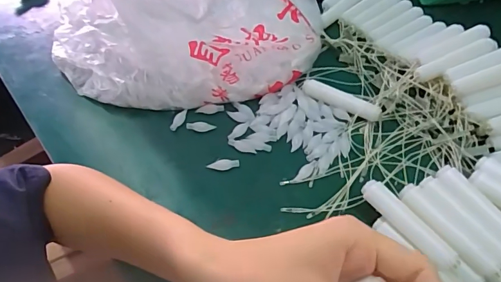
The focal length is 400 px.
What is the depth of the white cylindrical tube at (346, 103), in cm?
45.2
